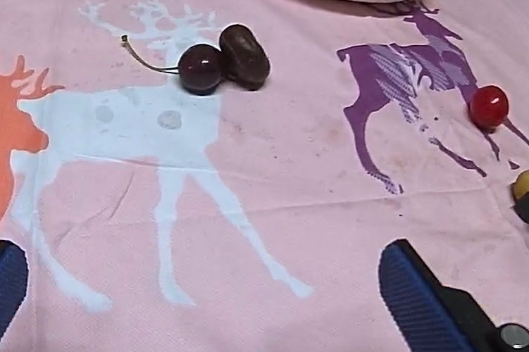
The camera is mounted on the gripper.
To bring the oblong dark fruit seen at column 244, row 57 to the small red fruit seen at column 487, row 105, should the robot move it toward the left or the right side of the image? Answer: Right
Looking at the gripper camera image, is the oblong dark fruit seen at column 244, row 57 narrower than 1 centimetre? Return a boolean. Answer: False
